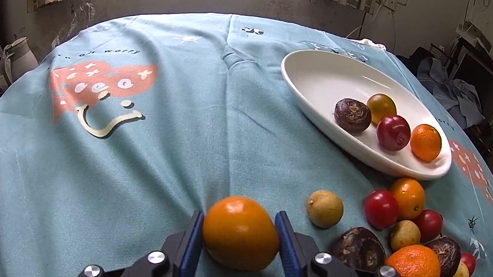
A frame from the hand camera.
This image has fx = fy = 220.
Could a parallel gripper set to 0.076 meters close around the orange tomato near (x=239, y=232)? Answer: yep
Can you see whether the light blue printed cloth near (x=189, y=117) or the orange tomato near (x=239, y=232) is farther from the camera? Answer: the light blue printed cloth
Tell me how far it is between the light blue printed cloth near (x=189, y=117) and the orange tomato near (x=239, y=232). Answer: 0.129 meters
